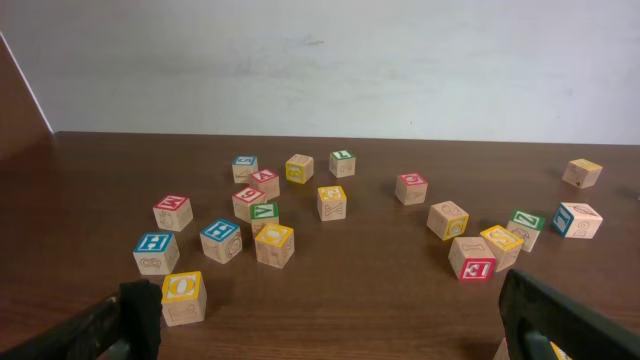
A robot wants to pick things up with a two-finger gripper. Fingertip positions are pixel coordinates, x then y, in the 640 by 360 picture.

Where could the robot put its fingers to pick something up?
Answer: [[324, 170], [358, 169]]

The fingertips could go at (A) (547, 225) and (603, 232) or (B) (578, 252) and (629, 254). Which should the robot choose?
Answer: A

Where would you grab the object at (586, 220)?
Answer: [[536, 219], [610, 233]]

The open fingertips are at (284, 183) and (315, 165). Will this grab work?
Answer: Yes

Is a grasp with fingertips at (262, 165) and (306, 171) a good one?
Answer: No

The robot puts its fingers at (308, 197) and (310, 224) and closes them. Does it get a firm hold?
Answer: No

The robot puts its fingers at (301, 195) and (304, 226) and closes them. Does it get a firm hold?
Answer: No

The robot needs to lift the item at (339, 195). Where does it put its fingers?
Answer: [[310, 211], [351, 208]]

